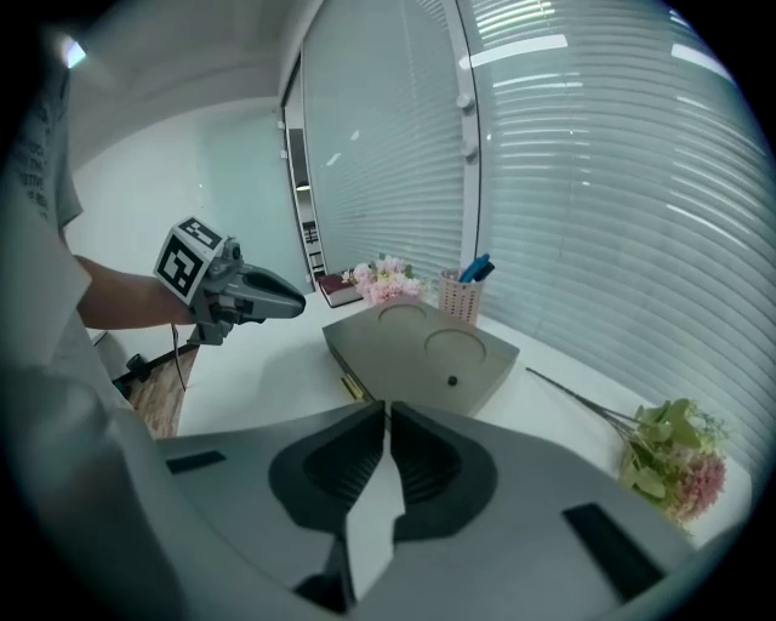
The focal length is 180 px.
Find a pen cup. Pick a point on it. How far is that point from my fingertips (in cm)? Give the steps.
Where the fingertips would meet: pixel (378, 395), depth ≈ 10.7 cm
Pen cup: pixel (458, 298), depth ≈ 30.8 cm
Forward = object depth - fingertip depth = 30.8 - 10.7 = 20.1 cm
Right of the fingertips ≈ 12.9 cm
Down from the fingertips ≈ -7.2 cm
Total distance = √(forward² + right² + down²) = √(20.1² + 12.9² + (-7.2)²) = 24.9 cm
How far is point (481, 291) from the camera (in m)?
0.31
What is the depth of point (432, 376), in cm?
19.6
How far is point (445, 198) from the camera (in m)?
0.38
